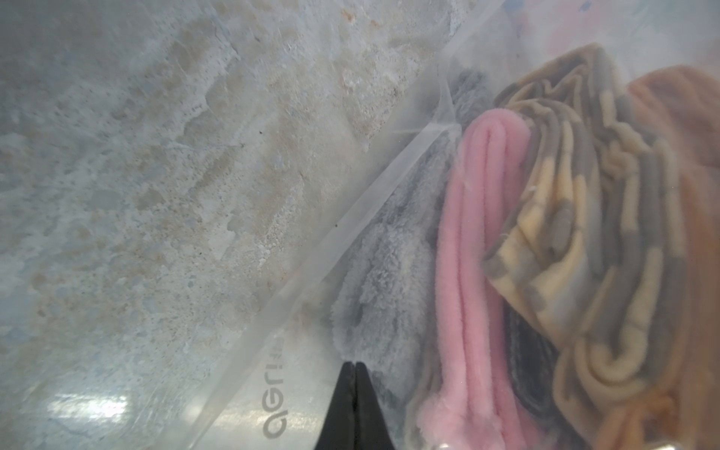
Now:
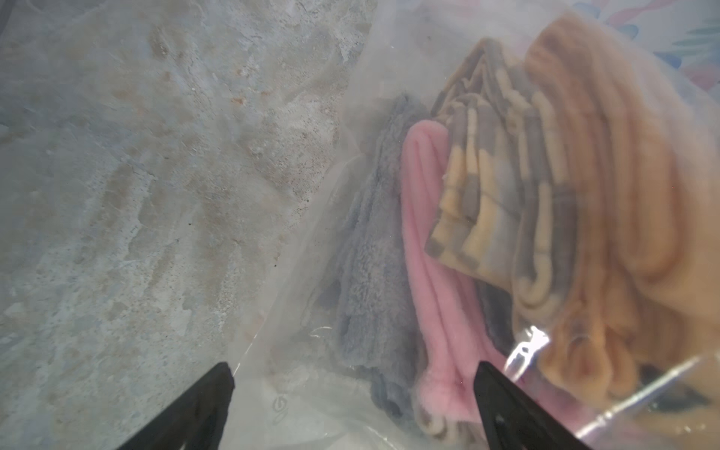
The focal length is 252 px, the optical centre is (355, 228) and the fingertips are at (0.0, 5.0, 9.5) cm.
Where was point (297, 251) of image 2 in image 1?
[354, 214]
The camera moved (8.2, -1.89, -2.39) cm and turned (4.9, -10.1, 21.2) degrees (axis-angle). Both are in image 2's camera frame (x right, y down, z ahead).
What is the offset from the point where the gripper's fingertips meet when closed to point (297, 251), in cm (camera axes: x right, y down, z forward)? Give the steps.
Match in image 1: (354, 214)
Lens distortion: small
With the camera's turn undone = (354, 214) rotated by (-4.9, 10.1, -21.2) degrees = (397, 228)
Parallax in x = 397 - 297 = 100 px
Pixels from centre = 397 - 355 = 42 px
Depth = (focal length * move right - pixels from centre * move ahead) / parallax = (252 * 8.2 - 42 * (-2.39)) / 100 = (2066.4 - (-100.38)) / 100 = 2166.78 / 100 = 21.7 cm
Right of the camera ≈ -5.0 cm
Down from the camera ≈ 1.8 cm
Offset = (right, down, depth) - fingertips = (-5.0, 1.8, 21.7) - (0.0, 5.0, 9.5) = (-5.0, -3.2, 12.2) cm
Between the fingers? no
